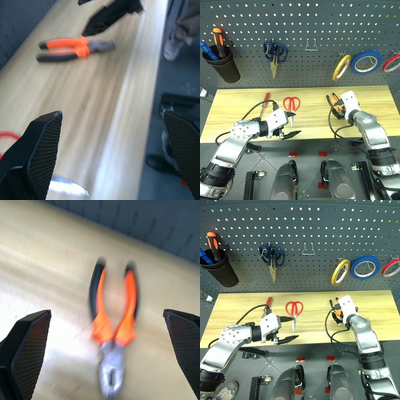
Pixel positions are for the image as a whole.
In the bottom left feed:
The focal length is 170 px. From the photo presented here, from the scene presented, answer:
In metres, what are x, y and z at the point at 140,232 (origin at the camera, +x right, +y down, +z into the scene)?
(0.060, -0.101, 0.256)

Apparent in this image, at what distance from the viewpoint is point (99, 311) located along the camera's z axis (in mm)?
194

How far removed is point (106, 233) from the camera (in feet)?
0.863

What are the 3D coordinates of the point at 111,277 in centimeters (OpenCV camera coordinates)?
(1.5, -3.0, 22.6)

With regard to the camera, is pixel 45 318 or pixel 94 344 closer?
pixel 45 318

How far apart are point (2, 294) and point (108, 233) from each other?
177mm

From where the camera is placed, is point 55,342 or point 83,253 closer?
point 55,342

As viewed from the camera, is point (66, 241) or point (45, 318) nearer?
point (45, 318)

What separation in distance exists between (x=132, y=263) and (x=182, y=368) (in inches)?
7.13

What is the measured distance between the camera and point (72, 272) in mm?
219

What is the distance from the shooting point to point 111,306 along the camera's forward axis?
0.208 meters

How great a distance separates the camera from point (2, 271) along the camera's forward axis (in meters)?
0.203

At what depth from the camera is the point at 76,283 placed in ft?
0.700

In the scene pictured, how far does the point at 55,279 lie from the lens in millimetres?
212

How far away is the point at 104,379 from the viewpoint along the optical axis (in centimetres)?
17.0

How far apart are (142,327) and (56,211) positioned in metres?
0.219

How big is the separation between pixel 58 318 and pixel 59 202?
0.184m
